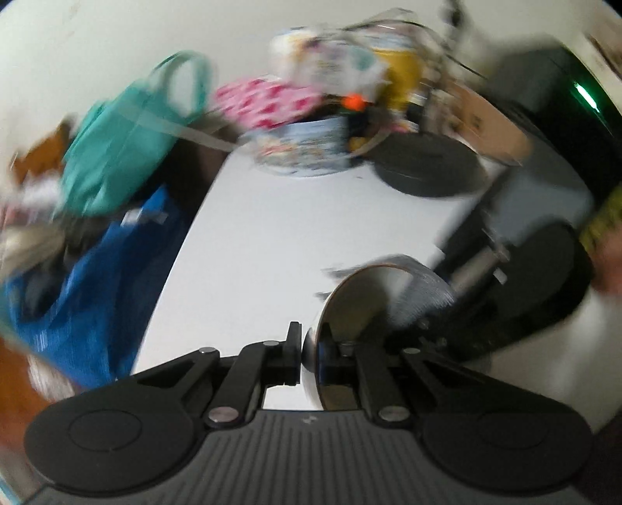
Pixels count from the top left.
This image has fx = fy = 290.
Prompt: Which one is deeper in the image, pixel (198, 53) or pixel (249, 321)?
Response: pixel (198, 53)

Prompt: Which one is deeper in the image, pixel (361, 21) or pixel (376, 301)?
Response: pixel (361, 21)

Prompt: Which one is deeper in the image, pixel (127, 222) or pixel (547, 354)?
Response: pixel (127, 222)

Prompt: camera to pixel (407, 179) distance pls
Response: 33.5 cm

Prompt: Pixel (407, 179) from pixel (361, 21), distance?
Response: 34.4 cm

